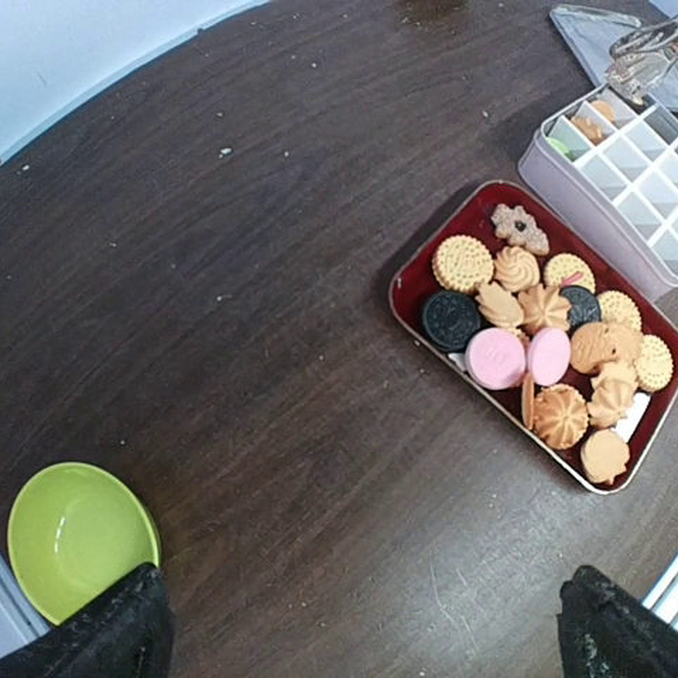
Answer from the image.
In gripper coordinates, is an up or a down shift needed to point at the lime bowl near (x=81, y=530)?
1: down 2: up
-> 1
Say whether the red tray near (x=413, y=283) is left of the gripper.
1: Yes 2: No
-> 2
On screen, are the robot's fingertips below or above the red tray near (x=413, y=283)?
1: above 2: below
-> 2
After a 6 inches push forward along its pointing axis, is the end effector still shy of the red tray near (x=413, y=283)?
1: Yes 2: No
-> 1
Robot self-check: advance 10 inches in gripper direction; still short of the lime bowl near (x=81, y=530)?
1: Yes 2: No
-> 2
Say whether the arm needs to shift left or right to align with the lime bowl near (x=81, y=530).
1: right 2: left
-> 2
